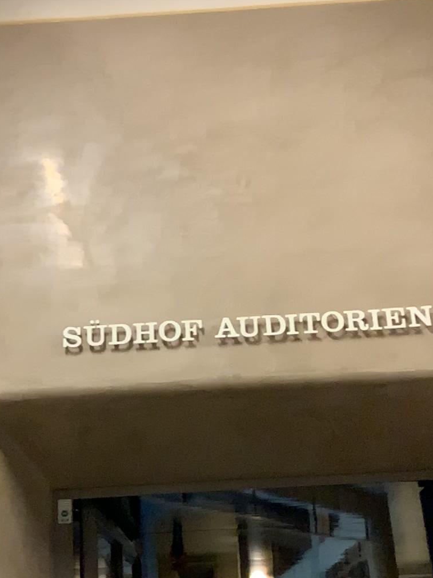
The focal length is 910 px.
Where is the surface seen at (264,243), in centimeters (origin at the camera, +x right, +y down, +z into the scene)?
(16, -15, 315)

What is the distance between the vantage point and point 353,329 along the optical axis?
3014 millimetres

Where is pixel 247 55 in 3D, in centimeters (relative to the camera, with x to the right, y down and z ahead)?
(11, -86, 349)

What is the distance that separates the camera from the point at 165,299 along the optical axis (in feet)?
10.0

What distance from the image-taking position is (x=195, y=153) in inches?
130

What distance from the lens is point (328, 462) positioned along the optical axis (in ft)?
10.8

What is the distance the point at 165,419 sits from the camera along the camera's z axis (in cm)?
305

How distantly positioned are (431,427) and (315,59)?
1413mm

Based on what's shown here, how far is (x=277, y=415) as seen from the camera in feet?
10.1

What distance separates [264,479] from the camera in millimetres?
3350

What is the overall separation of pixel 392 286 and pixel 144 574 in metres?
2.40

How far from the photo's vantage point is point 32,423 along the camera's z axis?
3.02m

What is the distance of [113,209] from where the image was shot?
320cm

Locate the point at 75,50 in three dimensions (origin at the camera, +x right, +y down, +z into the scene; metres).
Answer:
(-0.53, -0.89, 3.49)

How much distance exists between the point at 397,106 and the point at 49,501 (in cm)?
190
